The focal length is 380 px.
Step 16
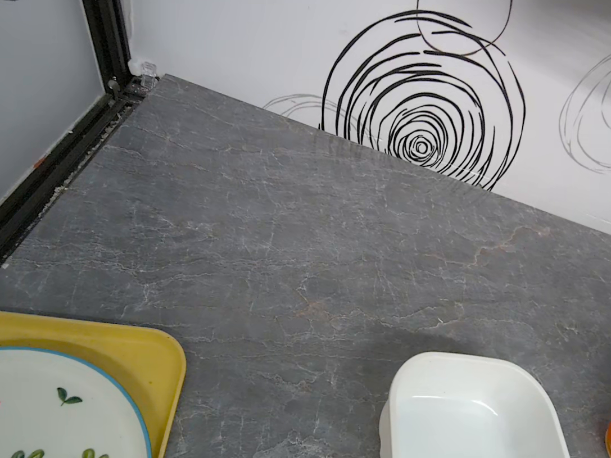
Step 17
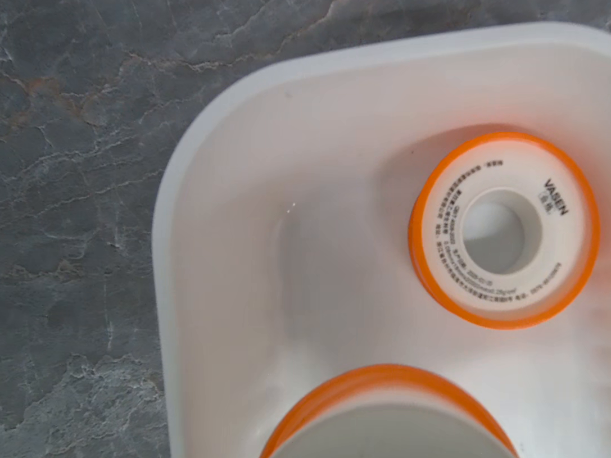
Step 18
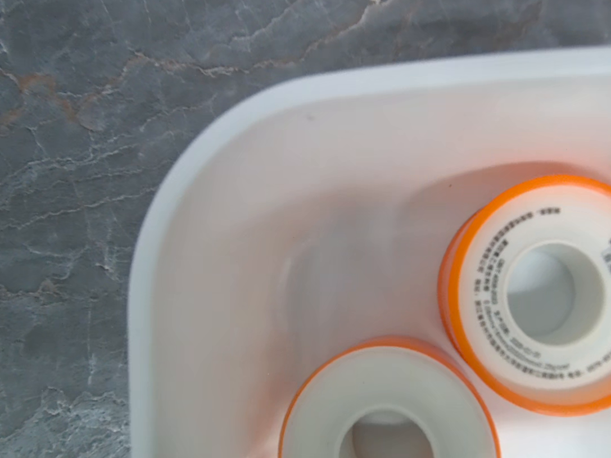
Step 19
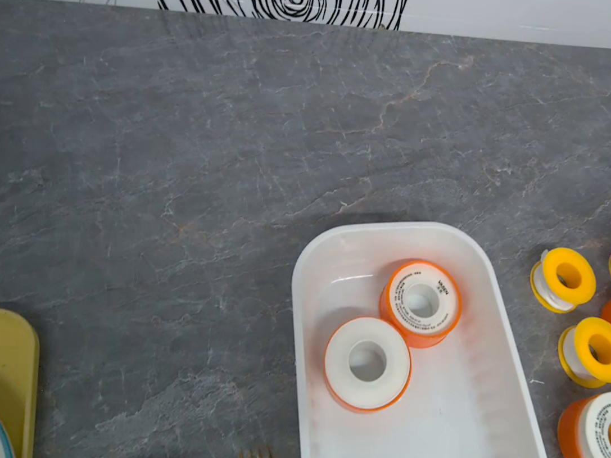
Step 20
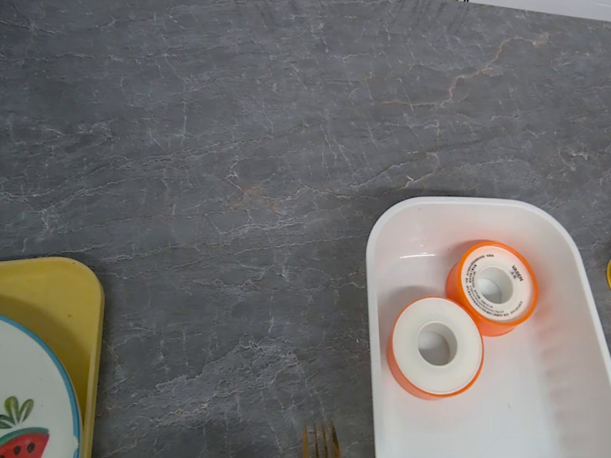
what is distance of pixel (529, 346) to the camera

Approximately 275 mm.

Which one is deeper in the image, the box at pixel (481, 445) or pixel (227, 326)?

Pixel (227, 326).

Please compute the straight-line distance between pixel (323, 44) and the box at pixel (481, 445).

Approximately 409 mm.

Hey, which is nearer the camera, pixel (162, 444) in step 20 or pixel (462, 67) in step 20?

Pixel (162, 444) in step 20.

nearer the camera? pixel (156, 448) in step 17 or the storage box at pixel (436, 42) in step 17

The storage box at pixel (436, 42) in step 17.

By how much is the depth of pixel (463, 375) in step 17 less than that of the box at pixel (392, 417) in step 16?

131 mm.

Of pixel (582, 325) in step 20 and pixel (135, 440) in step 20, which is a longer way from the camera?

Pixel (135, 440) in step 20.

